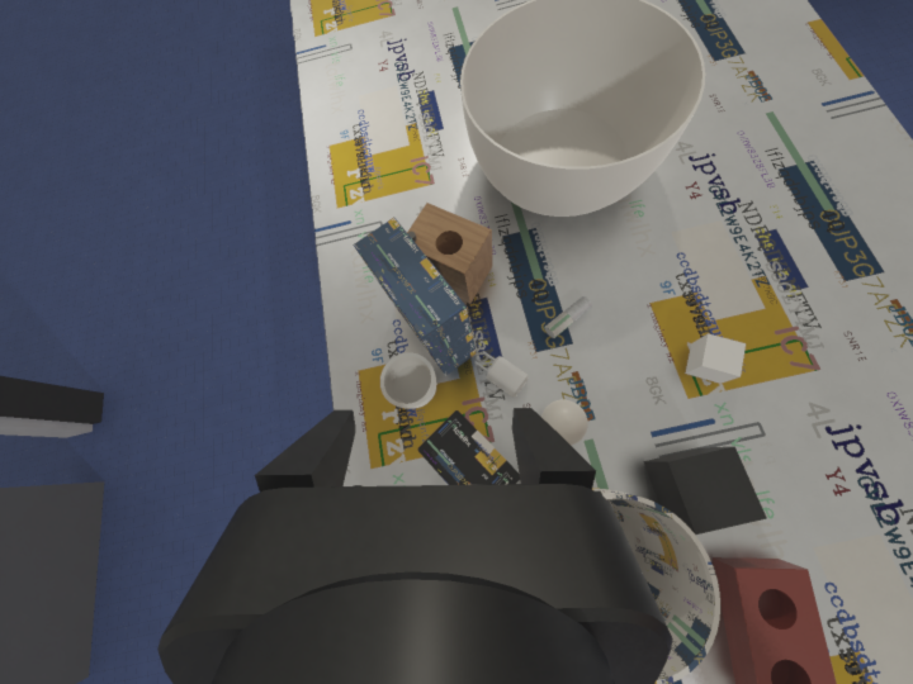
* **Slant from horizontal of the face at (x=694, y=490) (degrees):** 0
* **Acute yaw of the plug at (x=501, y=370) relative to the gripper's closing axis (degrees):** 38
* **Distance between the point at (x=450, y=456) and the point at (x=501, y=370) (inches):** 3.7
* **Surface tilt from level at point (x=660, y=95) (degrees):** 77
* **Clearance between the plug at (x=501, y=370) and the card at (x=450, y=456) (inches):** 1.6
